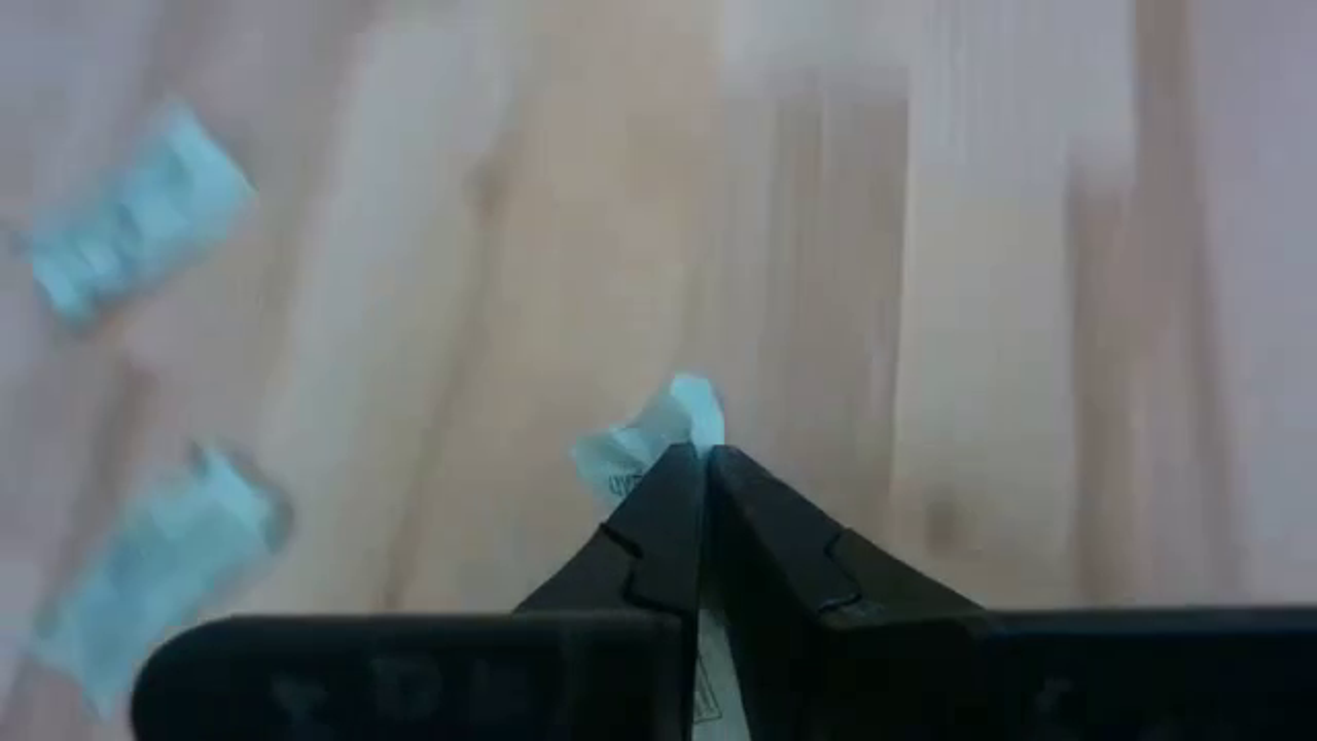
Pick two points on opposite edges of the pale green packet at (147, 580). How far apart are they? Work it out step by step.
True size ≈ 5.6 cm
Endpoints: (56, 668), (254, 479)
Size in the image = √((254 − 56)² + (668 − 479)²) = 274 px
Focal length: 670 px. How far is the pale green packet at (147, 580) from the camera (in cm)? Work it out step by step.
Depth = focal length × true size ÷ size in the image = 670 × 5.6 ÷ 274 = 13.7 cm
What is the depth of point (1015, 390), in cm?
12.3
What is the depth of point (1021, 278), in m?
0.128
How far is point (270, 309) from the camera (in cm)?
15.4
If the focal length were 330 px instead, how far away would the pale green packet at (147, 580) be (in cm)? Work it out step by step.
Depth = focal length × true size ÷ size in the image = 330 × 5.6 ÷ 274 = 6.7 cm
